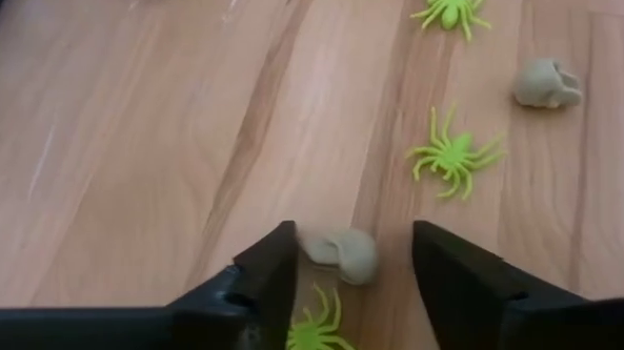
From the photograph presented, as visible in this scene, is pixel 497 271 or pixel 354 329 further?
pixel 354 329

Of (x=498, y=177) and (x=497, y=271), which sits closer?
(x=497, y=271)

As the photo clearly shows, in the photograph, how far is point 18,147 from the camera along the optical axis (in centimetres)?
12.8

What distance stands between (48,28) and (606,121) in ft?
0.73

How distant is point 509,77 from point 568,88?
0.02 m

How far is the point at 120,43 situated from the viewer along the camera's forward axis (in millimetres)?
141

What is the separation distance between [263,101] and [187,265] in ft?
0.21

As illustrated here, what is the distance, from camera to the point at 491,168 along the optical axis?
0.12 meters

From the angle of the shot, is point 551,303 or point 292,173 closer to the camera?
point 551,303

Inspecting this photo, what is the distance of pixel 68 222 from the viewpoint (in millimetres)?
118

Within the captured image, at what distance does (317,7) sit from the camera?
5.54 inches

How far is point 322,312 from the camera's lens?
103 millimetres

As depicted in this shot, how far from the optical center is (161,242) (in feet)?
0.37

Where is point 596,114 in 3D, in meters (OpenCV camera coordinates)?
(0.101, -0.022, 0.119)

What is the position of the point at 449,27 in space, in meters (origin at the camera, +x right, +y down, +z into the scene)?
(0.054, -0.058, 0.134)

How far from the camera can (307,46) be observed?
0.14 m

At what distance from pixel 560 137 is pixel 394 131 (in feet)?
0.19

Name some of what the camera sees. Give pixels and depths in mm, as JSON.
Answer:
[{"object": "green spider", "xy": [316, 341], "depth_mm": 99}]
